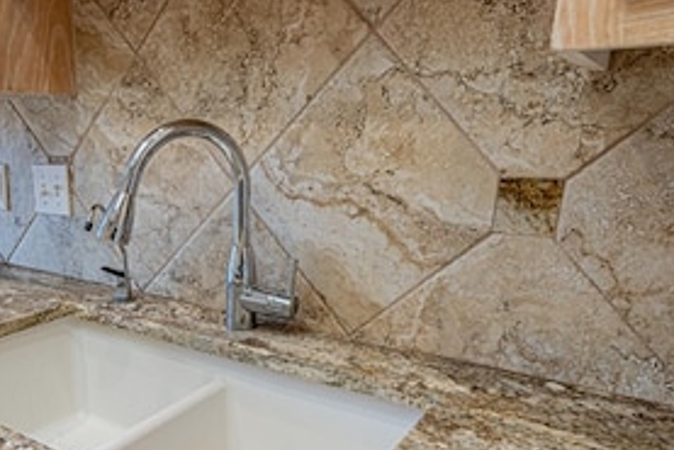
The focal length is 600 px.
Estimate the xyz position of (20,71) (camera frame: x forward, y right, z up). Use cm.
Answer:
(100, -56, 27)

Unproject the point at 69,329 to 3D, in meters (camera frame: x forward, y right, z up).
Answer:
(1.04, -0.51, -0.20)

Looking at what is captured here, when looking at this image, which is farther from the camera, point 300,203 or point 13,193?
point 13,193

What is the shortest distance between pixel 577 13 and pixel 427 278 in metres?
0.44

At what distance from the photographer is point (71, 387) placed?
104cm

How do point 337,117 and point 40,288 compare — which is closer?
point 337,117

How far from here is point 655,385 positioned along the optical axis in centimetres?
82

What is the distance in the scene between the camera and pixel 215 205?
1.04m

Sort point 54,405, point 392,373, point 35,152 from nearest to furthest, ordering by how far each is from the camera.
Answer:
point 392,373, point 54,405, point 35,152

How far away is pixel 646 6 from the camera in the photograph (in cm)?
52

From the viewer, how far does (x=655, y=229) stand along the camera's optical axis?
804mm

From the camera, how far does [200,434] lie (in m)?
0.84

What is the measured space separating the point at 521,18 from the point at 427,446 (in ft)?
1.70

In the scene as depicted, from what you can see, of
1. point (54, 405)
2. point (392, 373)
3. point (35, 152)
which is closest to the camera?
point (392, 373)

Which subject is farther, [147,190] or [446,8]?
[147,190]

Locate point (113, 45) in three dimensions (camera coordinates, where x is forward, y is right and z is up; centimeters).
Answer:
(108, -41, 33)

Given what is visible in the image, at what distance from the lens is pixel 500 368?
877 mm

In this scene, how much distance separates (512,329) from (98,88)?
82 centimetres

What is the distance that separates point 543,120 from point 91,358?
811mm

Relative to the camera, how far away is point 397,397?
0.78m

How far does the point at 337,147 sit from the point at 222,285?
31cm

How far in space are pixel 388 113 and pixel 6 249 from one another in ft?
3.09

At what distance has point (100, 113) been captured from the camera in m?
1.11
